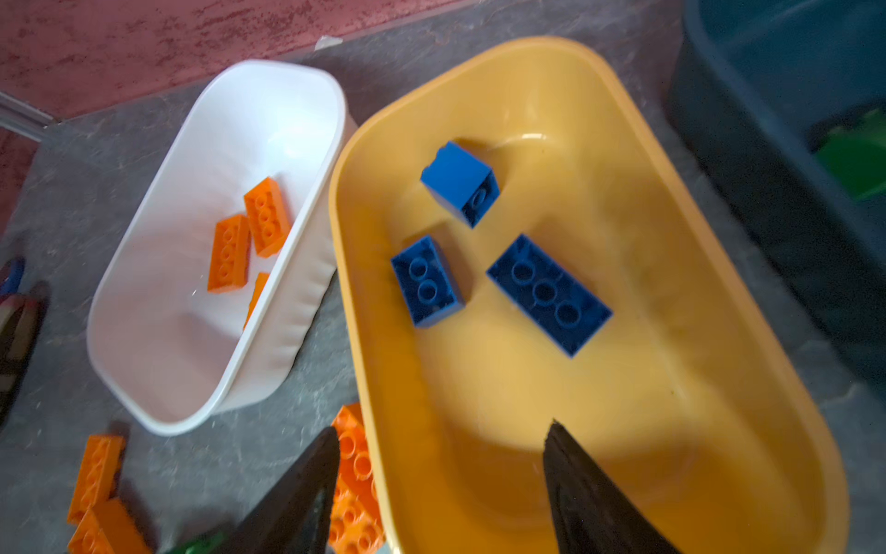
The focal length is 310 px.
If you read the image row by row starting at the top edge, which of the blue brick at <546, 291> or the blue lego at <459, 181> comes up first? the blue lego
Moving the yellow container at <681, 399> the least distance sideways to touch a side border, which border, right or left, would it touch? right
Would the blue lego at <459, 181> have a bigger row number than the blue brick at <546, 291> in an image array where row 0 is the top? no
